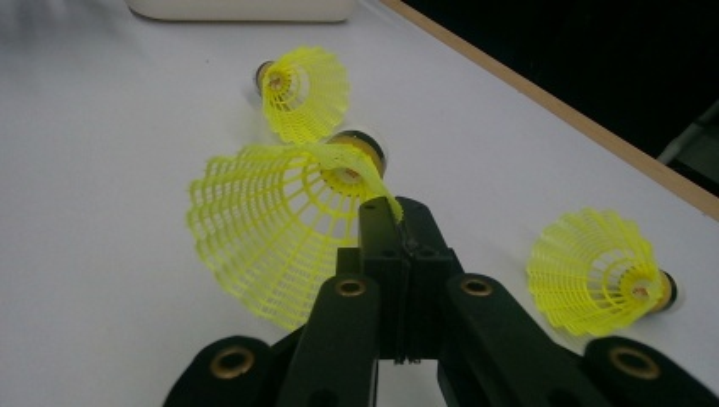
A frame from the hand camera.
**Question:** the spot at pixel x=667, y=256 further from lens than the spot at pixel x=511, y=275
Return a boolean.
**Answer:** True

**Question:** i need the depth for the spot at pixel x=78, y=141
In mm, please.
**Answer:** The depth is 216 mm.

**Question:** Which one is closer to the lens, the spot at pixel x=601, y=329 or the spot at pixel x=543, y=63, in this image?
**Answer:** The spot at pixel x=601, y=329 sits closer.

**Question:** Find the depth of the spot at pixel x=592, y=158. In mm, please.
**Answer:** Roughly 333 mm from the viewpoint.

**Question:** Give me the depth of the spot at pixel x=616, y=112. In mm, please.
**Answer:** 1462 mm.

